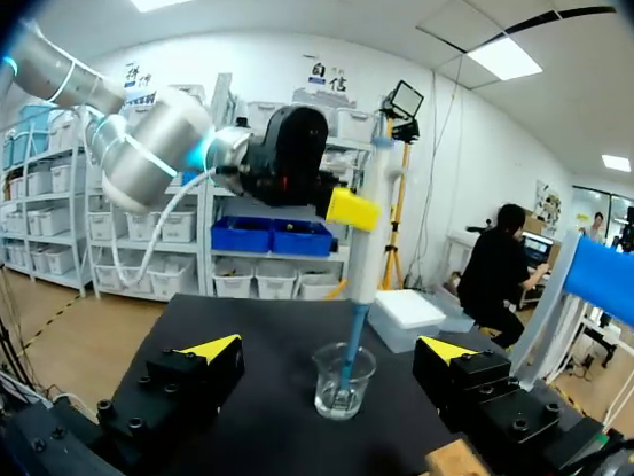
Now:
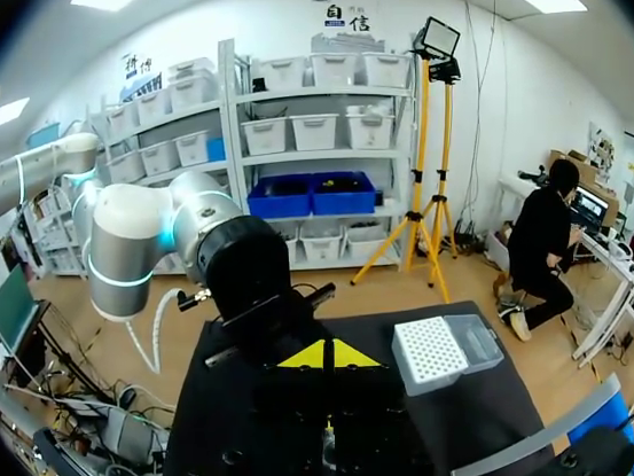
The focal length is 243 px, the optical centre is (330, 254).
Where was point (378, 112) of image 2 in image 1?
[345, 161]
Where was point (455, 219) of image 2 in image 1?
[404, 273]
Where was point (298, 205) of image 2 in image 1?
[259, 241]
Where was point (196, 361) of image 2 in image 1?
[162, 322]
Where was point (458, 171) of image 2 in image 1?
[408, 227]
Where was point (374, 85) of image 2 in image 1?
[343, 138]
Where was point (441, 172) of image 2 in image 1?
[394, 224]
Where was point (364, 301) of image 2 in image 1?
hidden
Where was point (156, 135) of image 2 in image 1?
hidden
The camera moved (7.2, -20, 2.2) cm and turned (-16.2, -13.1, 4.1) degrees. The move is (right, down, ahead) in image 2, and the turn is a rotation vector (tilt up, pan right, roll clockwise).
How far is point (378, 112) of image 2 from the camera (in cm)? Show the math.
Match in image 1: (345, 161)
Lens distortion: too large to triangulate
Estimated depth ≈ 117.4 cm
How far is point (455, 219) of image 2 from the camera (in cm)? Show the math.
Match in image 1: (404, 273)
Lens distortion: too large to triangulate
Estimated depth ≈ 223.5 cm
